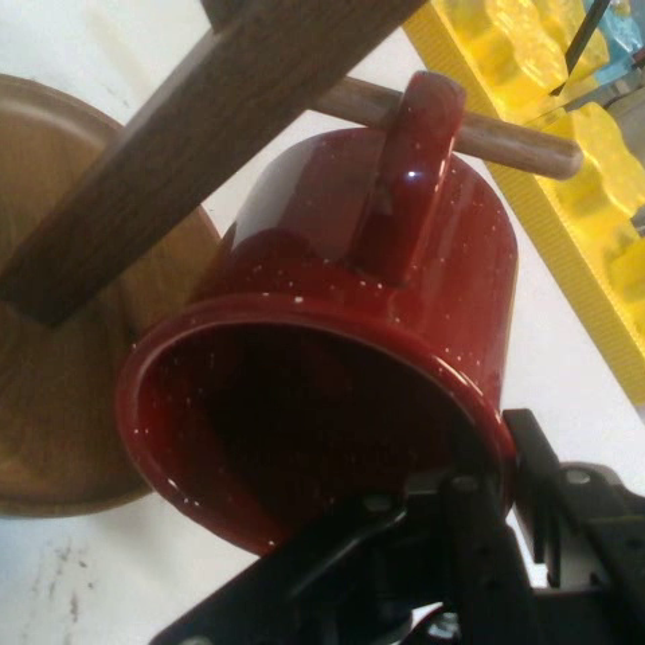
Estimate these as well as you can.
**Question:** Width of the handle @ 422,131 please. I need it in millimetres. Tell me briefly.
**Answer:** It's about 13 mm across.

**Question:** Which is closer to the camera if you compare the red mug @ 331,366 and the handle @ 422,131? Tell me briefly.
**Answer:** The handle is the nearer one.

**Question:** Tell me how long the handle @ 422,131 is, end to end. I need it in millimetres. Tell me briefly.
**Answer:** My estimate is 43 mm.

**Question:** In the actual world, the handle @ 422,131 is how far from the red mug @ 331,366, in millimetres? Tell me briefly.
**Answer:** About 97 mm, straight-line.

